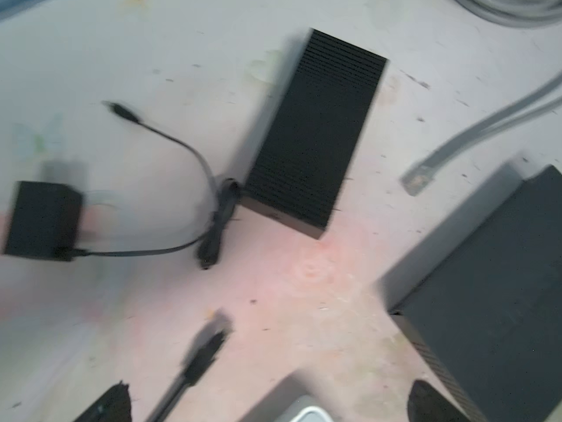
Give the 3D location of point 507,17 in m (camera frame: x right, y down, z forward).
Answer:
(0.209, -0.167, 0.291)

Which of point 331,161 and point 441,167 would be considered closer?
point 331,161

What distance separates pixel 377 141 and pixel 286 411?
0.206m

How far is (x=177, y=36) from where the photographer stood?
0.266m

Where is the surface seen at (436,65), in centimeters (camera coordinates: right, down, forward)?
(14.0, -12.2, 27.9)

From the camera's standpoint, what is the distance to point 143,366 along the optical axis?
198 mm

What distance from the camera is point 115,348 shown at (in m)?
0.199

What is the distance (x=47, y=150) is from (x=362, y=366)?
291 millimetres

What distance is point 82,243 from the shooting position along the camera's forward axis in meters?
0.215

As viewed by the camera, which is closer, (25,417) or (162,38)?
(25,417)

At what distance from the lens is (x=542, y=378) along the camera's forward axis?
19.4 centimetres

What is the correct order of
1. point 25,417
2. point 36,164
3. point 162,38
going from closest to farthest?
point 25,417 < point 36,164 < point 162,38

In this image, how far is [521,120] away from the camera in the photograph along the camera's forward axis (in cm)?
27.1

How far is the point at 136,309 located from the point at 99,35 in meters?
0.227

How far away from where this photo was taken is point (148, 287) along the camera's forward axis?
0.211m

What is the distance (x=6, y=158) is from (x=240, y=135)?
0.187 meters

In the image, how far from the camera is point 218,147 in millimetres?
242

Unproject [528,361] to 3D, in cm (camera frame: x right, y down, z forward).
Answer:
(16.1, 9.2, 19.6)

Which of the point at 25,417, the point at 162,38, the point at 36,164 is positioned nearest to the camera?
the point at 25,417

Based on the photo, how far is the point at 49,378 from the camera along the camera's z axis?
191mm

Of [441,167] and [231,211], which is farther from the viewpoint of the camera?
[441,167]

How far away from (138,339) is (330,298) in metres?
0.141

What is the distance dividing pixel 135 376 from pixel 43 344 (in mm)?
70
